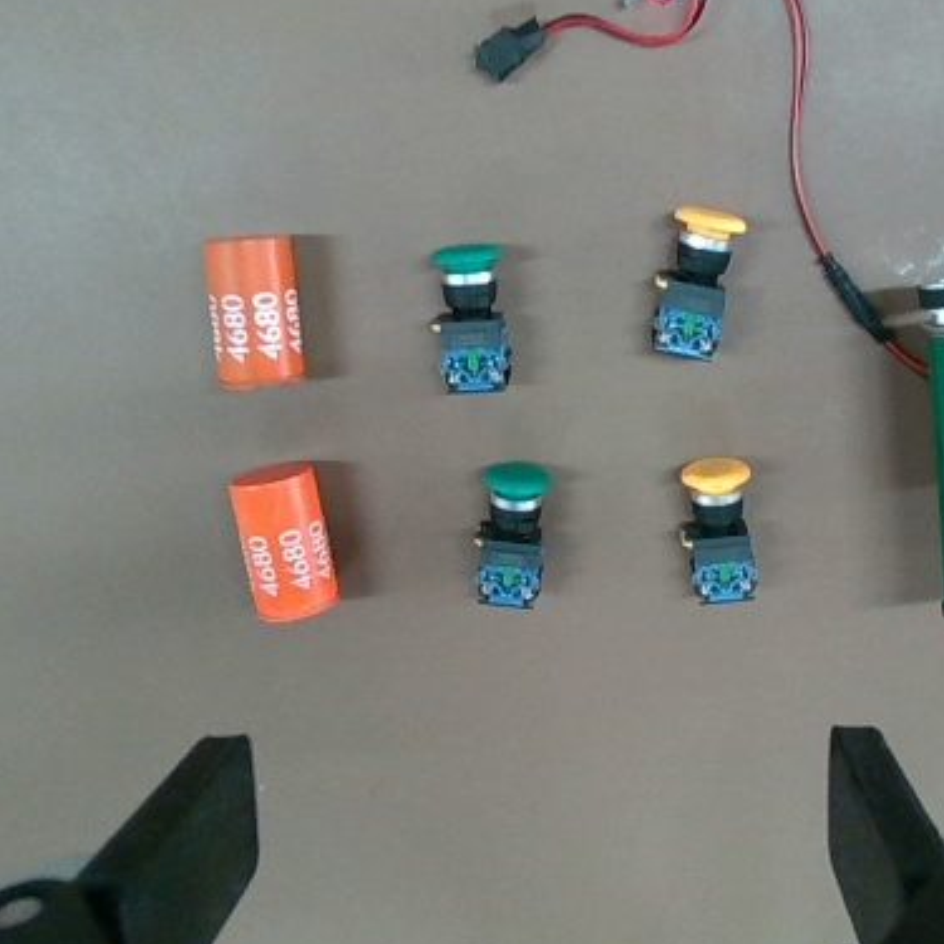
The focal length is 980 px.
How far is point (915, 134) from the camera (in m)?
0.527
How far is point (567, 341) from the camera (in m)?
0.554
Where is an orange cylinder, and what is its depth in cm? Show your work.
Pixel: (252, 285)
Endpoints: (247, 238), (262, 383)
Apparent size = sqrt((262 - 247)^2 + (383 - 238)^2) = 146 px
Physical size: about 7.6 cm
Depth = focal length * physical size / apparent size = 980 * 7.6 / 146 = 51.0 cm
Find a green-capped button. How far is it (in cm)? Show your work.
Pixel: (514, 482)
Endpoints: (484, 480), (552, 480)
Apparent size = 552 - 484 = 68 px
Physical size: about 3.8 cm
Depth = focal length * physical size / apparent size = 980 * 3.8 / 68 = 54.8 cm
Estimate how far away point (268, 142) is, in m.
0.532
